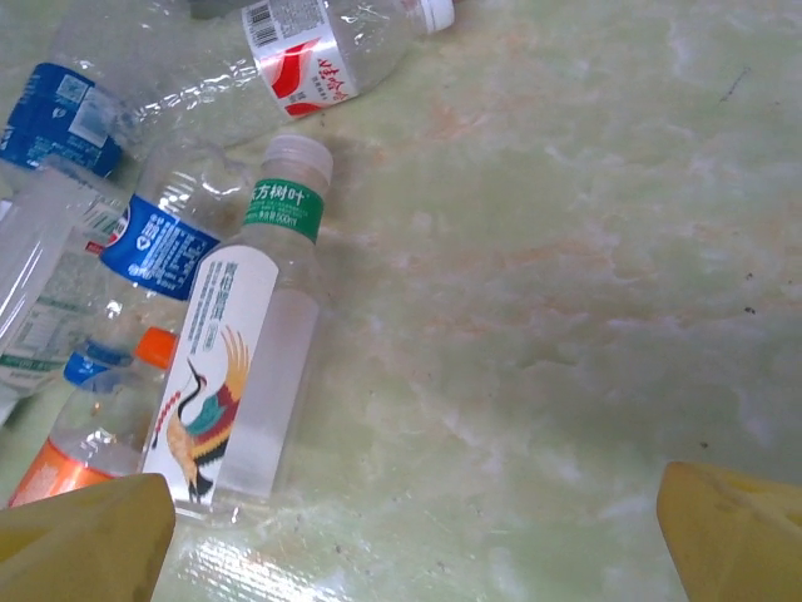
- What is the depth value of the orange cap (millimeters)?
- 256 mm.
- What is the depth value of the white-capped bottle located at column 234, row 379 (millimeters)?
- 219 mm.
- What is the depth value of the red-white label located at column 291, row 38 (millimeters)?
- 279 mm.
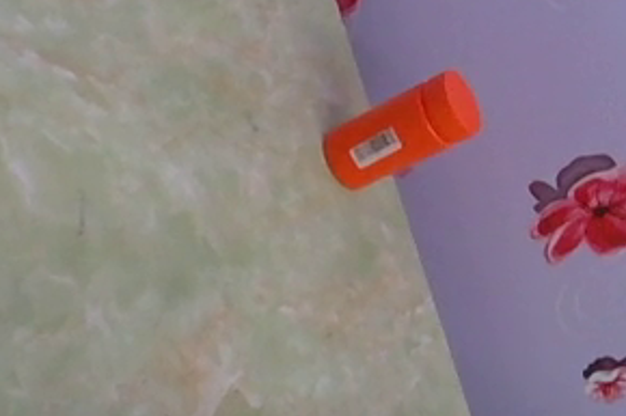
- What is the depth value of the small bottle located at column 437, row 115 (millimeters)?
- 594 mm.
